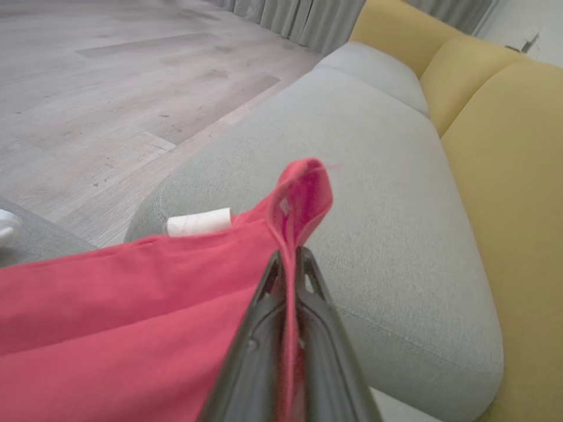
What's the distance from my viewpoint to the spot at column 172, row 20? 218.5 cm
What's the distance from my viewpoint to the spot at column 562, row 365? 32.7 cm
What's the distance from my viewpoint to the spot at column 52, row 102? 100.1 cm
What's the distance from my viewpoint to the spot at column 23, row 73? 106.9 cm
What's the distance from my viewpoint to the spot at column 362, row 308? 34.0 cm
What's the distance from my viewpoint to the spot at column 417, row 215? 50.0 cm
